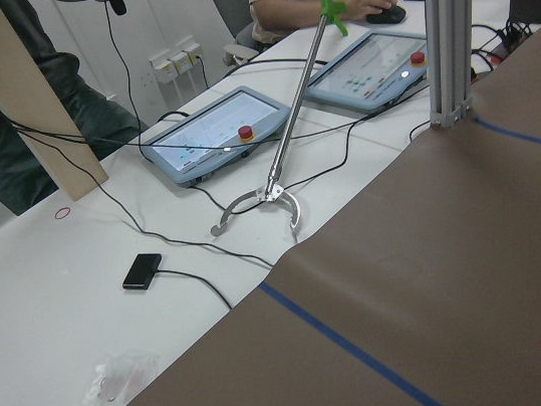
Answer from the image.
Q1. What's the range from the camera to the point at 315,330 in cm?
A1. It's 50.9 centimetres away.

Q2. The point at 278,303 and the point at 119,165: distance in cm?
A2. About 63.1 centimetres, straight-line.

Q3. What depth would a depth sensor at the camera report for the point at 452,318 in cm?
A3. 48.2 centimetres from the camera.

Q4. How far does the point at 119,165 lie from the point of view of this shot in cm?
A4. 103.4 centimetres, roughly.

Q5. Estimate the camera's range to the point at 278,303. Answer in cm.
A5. Roughly 54.7 centimetres.

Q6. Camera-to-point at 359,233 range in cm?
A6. Somewhere near 60.4 centimetres.

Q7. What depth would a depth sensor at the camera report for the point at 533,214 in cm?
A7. Estimated at 55.9 centimetres.

